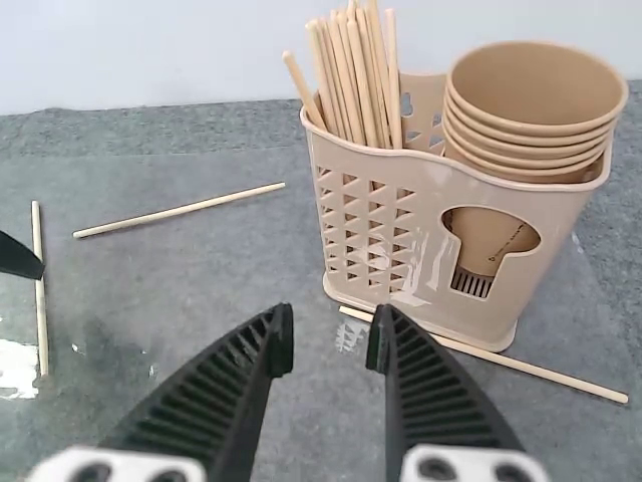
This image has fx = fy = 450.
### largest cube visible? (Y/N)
N

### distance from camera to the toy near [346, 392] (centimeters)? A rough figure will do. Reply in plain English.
I can't tell, because I don't see any toy.

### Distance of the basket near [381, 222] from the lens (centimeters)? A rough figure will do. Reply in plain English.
That's 26 cm.

